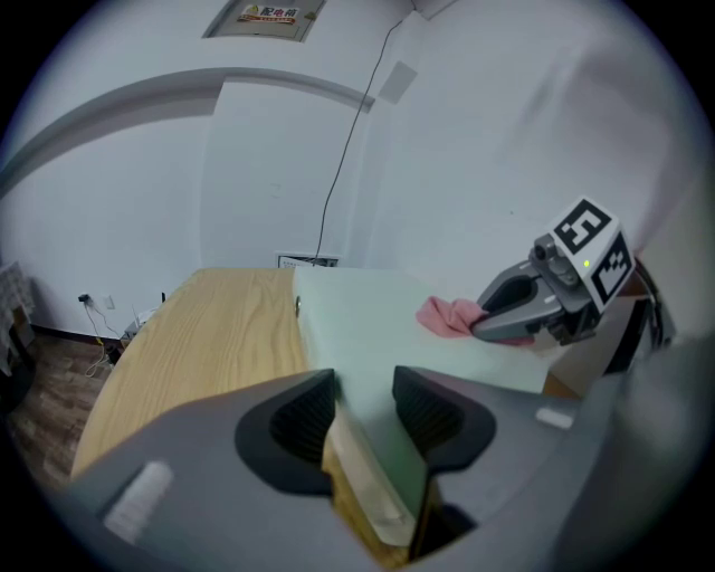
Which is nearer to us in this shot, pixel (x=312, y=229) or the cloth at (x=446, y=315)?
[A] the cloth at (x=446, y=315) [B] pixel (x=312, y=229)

A

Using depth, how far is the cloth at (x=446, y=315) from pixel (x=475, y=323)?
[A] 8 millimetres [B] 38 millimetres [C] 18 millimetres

B

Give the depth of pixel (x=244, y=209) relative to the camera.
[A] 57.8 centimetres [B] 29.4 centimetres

A

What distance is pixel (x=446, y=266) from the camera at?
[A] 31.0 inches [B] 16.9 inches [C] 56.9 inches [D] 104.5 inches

B

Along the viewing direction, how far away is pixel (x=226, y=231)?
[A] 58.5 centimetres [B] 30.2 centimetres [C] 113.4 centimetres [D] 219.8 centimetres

A

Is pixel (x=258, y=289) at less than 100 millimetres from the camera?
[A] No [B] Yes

A

